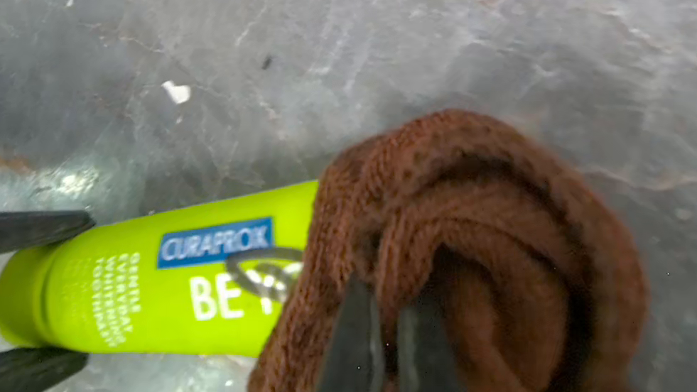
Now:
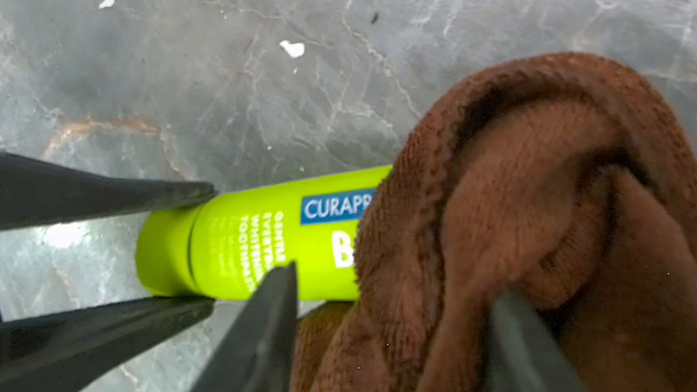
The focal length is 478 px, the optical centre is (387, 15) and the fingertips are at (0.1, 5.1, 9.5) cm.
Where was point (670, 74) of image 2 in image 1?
[622, 175]
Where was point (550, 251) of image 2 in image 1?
out of view
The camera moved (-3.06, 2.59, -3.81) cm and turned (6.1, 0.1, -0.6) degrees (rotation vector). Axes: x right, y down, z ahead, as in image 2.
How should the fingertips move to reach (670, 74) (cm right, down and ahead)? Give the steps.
In image 1: (622, 175)
Lens distortion: small
Corrected for the turn = (622, 175) rotated by (-6.1, -0.1, 0.6) degrees = (629, 236)
Disparity in y = 236 - 74 = 162 px
Pixels from centre = 236 - 15 = 221 px
Depth = (focal length * move down - pixels from centre * move ahead) / disparity = (478 * 2.59 - 221 * (-3.81)) / 162 = (1238.02 - (-842.01)) / 162 = 2080.03 / 162 = 12.8 cm
Right of the camera = (x - centre x) * depth / focal length = (670 - 387) * 12.8 / 478 = 7.6 cm
Down from the camera = (y - centre y) * depth / focal length = (74 - 15) * 12.8 / 478 = 1.6 cm
Offset = (right, down, depth) - fingertips = (7.6, 1.6, 12.8) - (0.1, 5.1, 9.5) = (7.5, -3.5, 3.3) cm
Between the fingers? no
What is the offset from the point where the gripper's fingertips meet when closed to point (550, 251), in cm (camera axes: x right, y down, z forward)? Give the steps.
In image 1: out of view, so can't triangulate
Depth by eye ≈ 9.2 cm
Right of the camera ≈ 3.1 cm
Down from the camera ≈ 4.2 cm
Offset = (right, down, depth) - fingertips = (3.1, 4.2, 9.2) - (0.1, 5.1, 9.5) = (3.0, -0.9, -0.3) cm
Between the fingers? maybe
